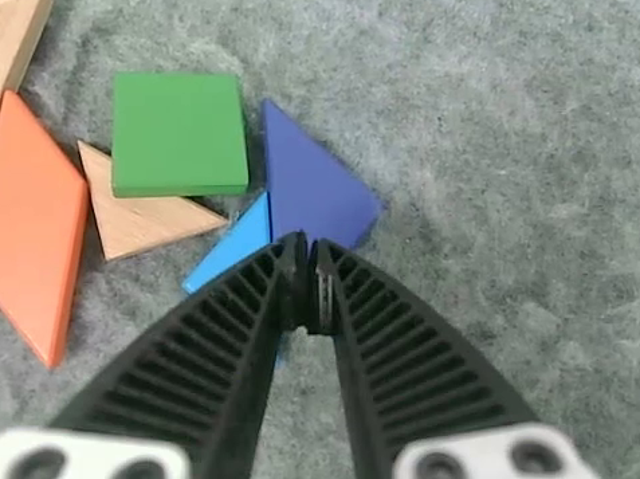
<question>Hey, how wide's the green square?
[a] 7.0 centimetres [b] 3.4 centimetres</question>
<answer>b</answer>
